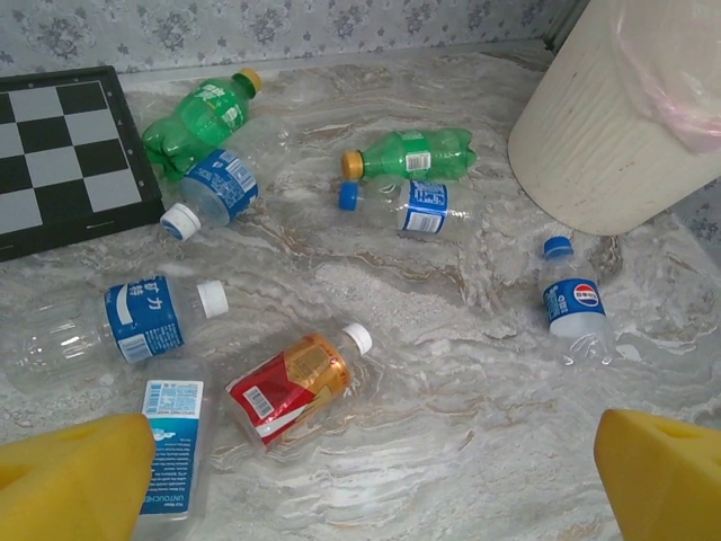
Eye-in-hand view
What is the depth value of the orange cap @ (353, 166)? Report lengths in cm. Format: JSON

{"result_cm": 48.7}

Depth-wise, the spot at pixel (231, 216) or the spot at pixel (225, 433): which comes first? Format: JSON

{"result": "spot at pixel (225, 433)"}

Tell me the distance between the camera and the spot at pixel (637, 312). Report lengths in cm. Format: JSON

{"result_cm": 54.0}

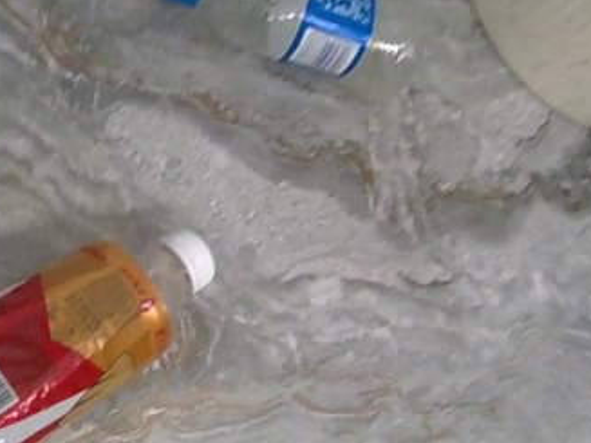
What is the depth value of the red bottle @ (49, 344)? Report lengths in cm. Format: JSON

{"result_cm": 25.3}

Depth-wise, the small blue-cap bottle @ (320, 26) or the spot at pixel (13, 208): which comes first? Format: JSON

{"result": "spot at pixel (13, 208)"}

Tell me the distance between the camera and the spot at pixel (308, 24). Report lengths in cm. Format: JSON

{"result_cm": 38.5}

